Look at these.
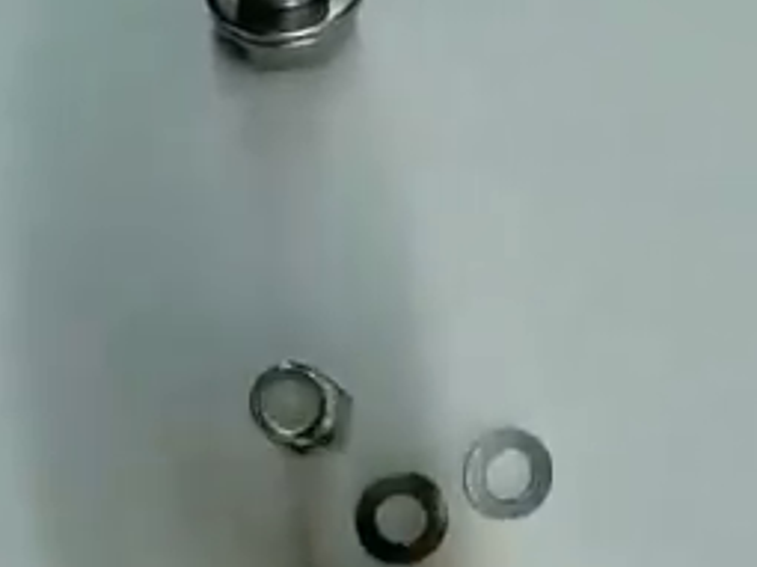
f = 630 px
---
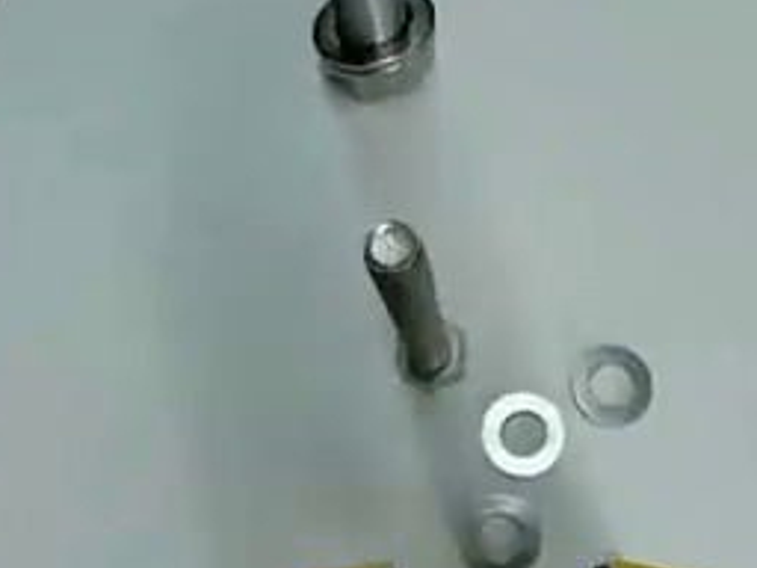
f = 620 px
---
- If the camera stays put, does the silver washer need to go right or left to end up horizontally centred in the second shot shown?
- left
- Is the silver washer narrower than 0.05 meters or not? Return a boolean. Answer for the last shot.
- true
